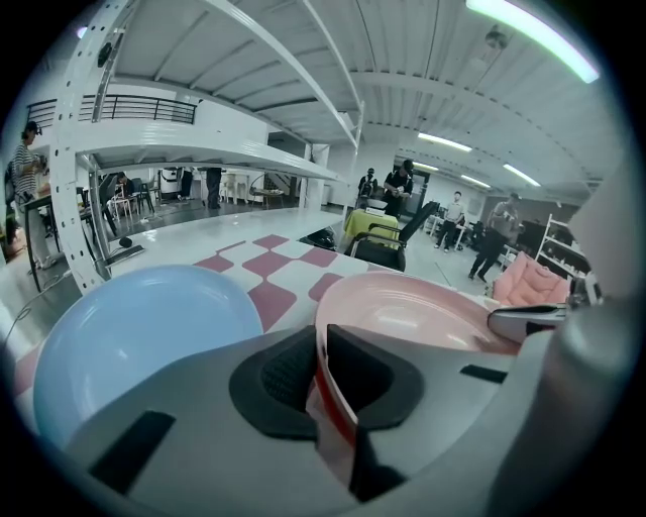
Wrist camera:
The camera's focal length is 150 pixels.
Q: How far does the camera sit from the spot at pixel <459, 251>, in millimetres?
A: 3660 mm
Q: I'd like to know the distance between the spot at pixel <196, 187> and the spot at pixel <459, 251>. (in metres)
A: 7.941 m
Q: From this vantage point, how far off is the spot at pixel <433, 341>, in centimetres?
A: 14.3 cm
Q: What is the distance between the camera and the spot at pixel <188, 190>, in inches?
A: 130.8 in
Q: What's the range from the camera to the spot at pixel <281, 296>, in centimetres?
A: 20.2 cm
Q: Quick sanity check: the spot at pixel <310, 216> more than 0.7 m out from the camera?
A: yes
